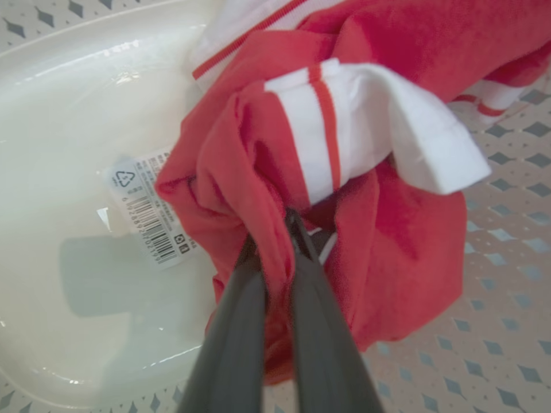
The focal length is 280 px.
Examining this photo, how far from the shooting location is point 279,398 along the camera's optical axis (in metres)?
0.14

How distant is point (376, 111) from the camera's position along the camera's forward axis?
7.2cm

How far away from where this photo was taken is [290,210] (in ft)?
0.29

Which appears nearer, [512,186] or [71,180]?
[512,186]

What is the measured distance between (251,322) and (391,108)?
0.06 m

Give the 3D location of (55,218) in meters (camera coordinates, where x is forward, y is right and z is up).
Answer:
(0.145, -0.113, -0.006)

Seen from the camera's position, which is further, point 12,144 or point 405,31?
point 12,144

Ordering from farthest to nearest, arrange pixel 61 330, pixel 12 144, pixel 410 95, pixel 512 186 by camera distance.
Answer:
pixel 61 330
pixel 12 144
pixel 512 186
pixel 410 95

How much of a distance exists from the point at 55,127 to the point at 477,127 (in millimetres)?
194

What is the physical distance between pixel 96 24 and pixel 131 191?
0.08 metres

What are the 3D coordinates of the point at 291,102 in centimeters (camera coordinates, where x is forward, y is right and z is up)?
(6.8, 0.4, 2.6)

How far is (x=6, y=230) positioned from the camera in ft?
0.46

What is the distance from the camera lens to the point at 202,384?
5.1 cm

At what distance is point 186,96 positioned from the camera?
14.4 cm

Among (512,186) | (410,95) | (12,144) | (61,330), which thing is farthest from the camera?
(61,330)

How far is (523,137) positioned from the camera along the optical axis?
0.10 m

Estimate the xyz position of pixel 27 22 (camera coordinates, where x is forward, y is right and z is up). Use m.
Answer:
(0.104, -0.097, 0.072)

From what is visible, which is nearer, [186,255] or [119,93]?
[119,93]

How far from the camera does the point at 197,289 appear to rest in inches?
6.56

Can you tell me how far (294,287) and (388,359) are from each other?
0.338ft

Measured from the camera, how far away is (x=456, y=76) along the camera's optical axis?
0.09 m

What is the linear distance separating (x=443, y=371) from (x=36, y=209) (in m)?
0.21

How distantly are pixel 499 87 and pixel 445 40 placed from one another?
0.111 ft
